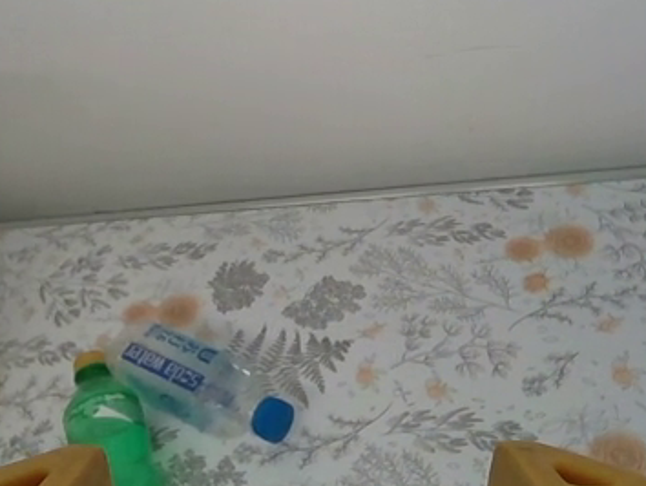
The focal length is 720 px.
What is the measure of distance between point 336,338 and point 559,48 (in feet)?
1.076

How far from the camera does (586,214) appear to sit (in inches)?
26.03

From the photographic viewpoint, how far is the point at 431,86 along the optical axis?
0.689m

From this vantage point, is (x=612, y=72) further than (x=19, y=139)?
No

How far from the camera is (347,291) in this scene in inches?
25.71

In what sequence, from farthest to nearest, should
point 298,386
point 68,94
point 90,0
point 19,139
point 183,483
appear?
point 19,139 → point 68,94 → point 90,0 → point 298,386 → point 183,483

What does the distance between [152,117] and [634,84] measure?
1.546ft

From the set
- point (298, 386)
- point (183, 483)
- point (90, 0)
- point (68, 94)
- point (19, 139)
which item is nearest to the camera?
point (183, 483)

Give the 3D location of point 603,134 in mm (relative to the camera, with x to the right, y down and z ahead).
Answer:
(276, -108, 715)

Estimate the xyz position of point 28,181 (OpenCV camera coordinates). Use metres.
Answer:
(-0.343, -0.071, 0.821)

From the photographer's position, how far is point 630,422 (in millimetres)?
526

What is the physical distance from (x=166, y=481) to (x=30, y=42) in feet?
1.418

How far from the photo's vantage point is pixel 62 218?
2.657 ft

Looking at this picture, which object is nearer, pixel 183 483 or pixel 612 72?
pixel 183 483

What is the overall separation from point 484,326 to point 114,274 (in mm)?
366

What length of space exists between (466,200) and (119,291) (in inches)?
13.82

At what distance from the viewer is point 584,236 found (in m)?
0.644

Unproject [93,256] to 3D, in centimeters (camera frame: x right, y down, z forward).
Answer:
(-24.0, 1.4, 74.4)

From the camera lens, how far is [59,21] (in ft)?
2.172

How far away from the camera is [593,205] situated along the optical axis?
66.6 cm

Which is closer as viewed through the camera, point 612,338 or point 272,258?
point 612,338

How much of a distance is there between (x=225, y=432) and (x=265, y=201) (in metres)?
0.270

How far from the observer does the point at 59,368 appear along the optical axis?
654mm
